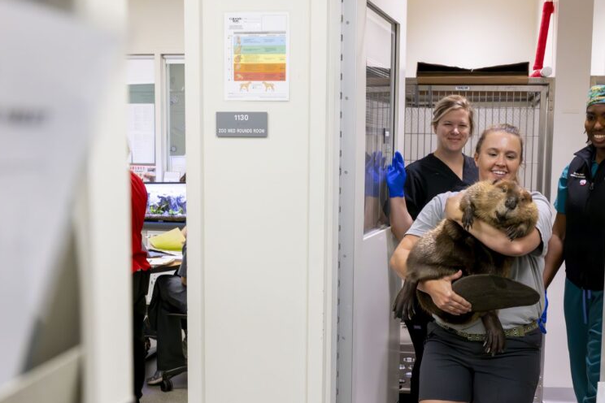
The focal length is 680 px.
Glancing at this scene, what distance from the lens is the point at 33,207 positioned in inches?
16.6

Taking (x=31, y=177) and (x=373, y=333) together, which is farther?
(x=373, y=333)

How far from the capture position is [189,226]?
7.57ft

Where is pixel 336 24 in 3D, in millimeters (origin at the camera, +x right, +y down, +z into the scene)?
(111, -571, 2234)

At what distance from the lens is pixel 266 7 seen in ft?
7.24

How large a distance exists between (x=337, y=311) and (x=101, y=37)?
196 centimetres

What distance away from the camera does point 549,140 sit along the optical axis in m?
3.89

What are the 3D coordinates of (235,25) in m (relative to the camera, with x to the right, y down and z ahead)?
(-0.21, -0.56, 2.22)

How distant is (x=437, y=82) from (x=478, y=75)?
0.78 ft

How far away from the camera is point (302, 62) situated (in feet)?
7.20

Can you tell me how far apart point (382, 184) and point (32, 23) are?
8.60 feet

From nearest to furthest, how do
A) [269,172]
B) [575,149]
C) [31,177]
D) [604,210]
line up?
[31,177]
[269,172]
[604,210]
[575,149]

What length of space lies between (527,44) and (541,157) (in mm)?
2507

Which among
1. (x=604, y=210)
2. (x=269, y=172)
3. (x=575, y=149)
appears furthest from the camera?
(x=575, y=149)

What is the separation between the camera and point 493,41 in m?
6.16

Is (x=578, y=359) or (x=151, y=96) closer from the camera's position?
(x=578, y=359)

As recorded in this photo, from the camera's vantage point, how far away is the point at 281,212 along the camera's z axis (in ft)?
7.33

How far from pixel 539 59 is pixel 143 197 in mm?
2814

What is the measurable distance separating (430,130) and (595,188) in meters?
1.34

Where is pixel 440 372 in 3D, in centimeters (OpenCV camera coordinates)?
(49, 61, 239)

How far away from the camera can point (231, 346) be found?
7.53ft

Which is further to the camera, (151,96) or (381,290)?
(151,96)

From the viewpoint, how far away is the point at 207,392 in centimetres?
232
